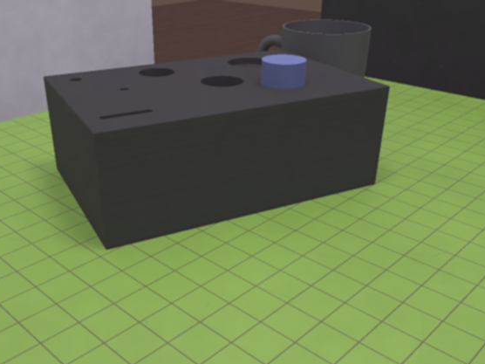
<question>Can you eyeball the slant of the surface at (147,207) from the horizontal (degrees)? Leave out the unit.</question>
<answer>90</answer>
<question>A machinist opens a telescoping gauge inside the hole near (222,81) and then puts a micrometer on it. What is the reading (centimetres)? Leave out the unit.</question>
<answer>3.1</answer>
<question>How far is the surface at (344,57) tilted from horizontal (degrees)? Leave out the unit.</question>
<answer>89</answer>
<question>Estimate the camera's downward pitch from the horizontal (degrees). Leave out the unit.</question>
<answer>25</answer>
